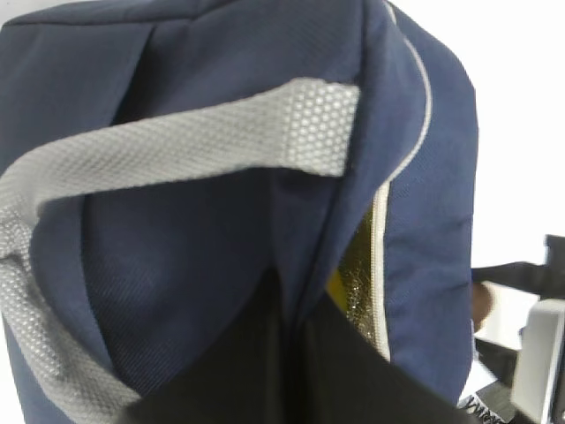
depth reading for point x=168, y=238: 12.1 cm
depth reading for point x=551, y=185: 56.9 cm
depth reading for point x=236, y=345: 7.8 cm
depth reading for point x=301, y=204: 10.3 cm
